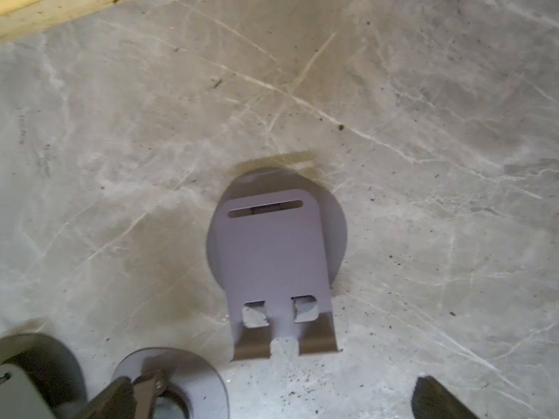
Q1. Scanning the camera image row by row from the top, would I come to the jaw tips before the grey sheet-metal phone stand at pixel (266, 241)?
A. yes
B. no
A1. B. no

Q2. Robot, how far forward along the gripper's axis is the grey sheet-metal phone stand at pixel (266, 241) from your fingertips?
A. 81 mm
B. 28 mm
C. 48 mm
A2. A. 81 mm

